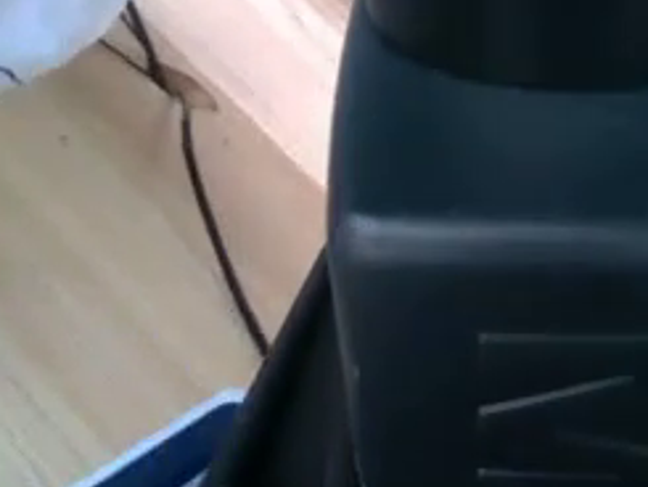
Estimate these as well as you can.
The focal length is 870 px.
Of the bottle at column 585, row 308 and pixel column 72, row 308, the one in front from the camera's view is the bottle at column 585, row 308.
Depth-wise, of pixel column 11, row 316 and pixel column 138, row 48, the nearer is pixel column 11, row 316.
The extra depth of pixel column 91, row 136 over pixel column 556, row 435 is 38.1cm.
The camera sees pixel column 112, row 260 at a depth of 37.1cm.
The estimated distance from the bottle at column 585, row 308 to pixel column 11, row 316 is 28.6cm.
